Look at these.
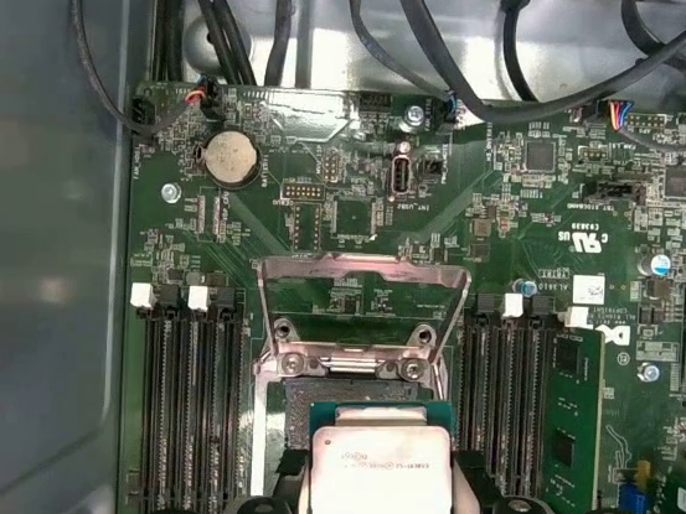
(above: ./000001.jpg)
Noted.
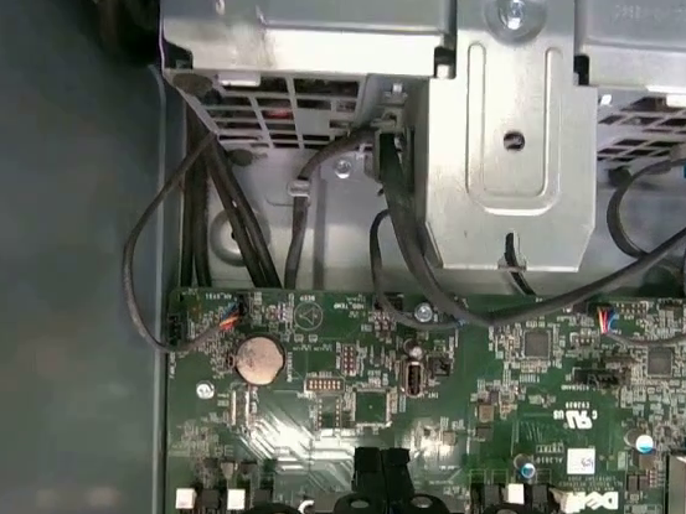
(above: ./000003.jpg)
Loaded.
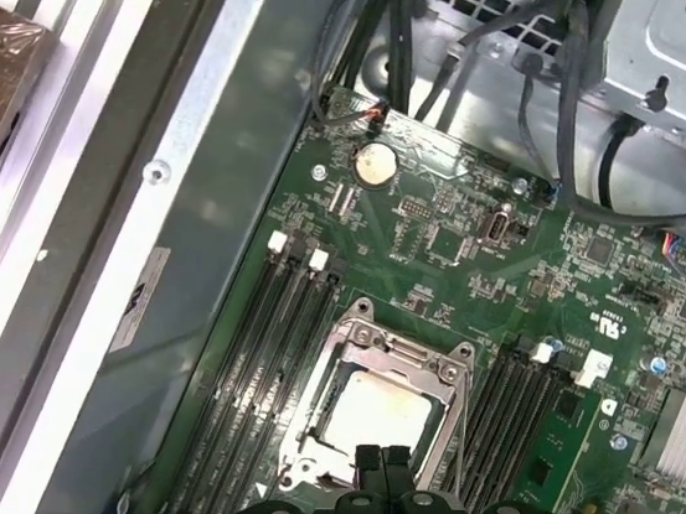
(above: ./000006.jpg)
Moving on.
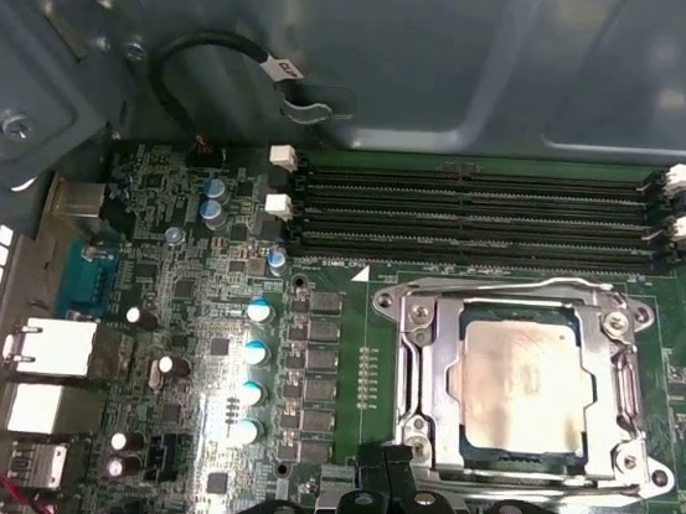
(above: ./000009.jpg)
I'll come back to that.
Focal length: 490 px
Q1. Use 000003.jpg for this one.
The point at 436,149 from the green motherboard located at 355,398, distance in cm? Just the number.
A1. 12.1

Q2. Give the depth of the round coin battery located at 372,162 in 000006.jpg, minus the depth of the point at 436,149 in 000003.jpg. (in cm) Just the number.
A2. 10.4

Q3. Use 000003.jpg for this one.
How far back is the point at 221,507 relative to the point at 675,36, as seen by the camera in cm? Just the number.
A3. 5.9

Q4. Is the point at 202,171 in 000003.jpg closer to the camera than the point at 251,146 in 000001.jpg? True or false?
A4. false

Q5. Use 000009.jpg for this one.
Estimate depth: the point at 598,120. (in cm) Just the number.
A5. 17.6

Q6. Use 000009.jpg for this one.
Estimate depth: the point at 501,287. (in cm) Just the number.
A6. 17.9

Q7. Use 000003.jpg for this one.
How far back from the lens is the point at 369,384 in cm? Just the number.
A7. 21.4

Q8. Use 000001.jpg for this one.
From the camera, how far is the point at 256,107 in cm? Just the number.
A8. 19.7

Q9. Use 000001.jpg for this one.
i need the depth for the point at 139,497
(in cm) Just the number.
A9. 18.8

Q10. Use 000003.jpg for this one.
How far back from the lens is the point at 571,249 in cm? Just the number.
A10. 13.6

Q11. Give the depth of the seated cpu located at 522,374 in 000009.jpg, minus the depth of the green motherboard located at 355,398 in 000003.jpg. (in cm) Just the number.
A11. -5.0

